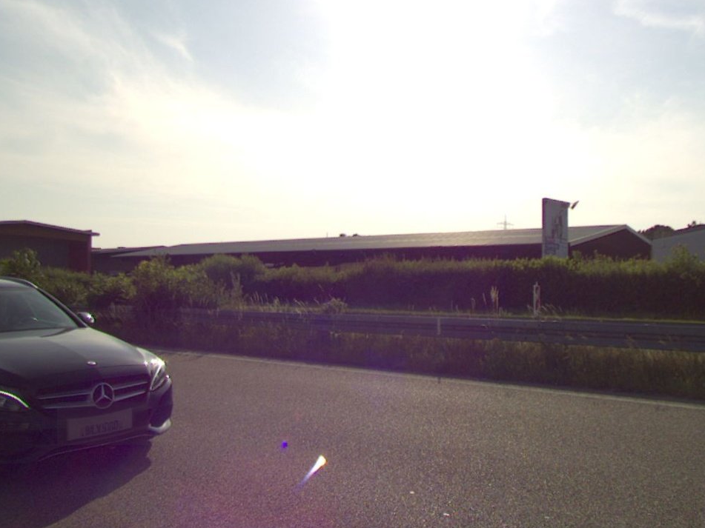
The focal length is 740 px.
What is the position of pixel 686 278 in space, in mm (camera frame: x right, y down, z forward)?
(13272, 579, 29966)

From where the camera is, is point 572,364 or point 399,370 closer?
point 572,364

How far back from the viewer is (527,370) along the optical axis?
10014 mm

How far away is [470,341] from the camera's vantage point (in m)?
11.5

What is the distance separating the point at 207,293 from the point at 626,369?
8.99 m

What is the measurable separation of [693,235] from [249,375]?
45.6m

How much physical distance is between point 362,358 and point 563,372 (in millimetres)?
3371

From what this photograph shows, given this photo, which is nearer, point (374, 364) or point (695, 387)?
point (695, 387)

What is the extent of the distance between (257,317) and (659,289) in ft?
72.2

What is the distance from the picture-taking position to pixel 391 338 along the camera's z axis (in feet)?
41.1

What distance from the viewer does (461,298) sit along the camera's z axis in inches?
1427

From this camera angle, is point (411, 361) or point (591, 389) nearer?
point (591, 389)

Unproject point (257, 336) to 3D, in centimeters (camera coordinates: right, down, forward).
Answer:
(-185, 137, 1432)

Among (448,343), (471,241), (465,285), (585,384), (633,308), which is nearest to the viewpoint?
(585,384)

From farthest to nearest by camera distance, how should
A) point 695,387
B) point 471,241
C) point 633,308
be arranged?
point 471,241
point 633,308
point 695,387

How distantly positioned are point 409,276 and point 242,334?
2490 centimetres

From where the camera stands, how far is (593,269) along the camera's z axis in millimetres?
33539

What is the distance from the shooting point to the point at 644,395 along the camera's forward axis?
8.76 m

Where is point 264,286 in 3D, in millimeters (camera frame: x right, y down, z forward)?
(-5512, 1378, 45892)

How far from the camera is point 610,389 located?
29.8 feet

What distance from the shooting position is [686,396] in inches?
333

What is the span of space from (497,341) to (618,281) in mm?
23006

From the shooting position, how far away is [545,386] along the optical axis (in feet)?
30.7
